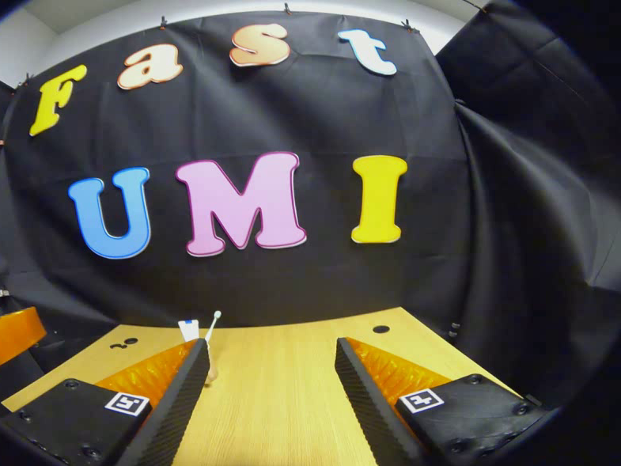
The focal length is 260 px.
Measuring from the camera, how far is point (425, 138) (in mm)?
755

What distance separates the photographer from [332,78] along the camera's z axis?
2.195ft

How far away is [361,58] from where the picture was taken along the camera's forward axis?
67.8cm

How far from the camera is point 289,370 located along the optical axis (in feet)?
1.780

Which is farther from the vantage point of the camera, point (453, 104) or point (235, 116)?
point (453, 104)

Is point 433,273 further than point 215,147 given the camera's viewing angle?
Yes

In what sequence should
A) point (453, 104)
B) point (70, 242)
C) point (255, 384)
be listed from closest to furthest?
point (255, 384), point (70, 242), point (453, 104)

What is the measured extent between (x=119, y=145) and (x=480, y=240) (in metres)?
1.287

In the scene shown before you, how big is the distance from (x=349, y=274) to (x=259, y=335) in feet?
1.176

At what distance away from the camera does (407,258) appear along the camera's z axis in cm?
81.5

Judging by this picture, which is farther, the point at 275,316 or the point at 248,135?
the point at 275,316

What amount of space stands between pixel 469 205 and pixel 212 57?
107.7 centimetres

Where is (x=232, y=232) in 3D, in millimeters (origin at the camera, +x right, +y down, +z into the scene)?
(-226, -2, 707)

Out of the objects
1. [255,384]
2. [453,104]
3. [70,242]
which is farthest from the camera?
[453,104]

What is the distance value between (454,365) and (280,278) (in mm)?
582

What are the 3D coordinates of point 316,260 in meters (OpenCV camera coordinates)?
(0.018, 0.096, 0.770)

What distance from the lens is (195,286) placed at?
0.725 metres

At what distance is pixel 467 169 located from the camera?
80.2cm

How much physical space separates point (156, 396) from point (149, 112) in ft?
2.773

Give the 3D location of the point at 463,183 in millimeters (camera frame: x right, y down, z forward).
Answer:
(584, -198, 807)

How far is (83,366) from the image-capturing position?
403mm

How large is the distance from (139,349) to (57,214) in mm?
597

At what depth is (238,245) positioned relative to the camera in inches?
28.31
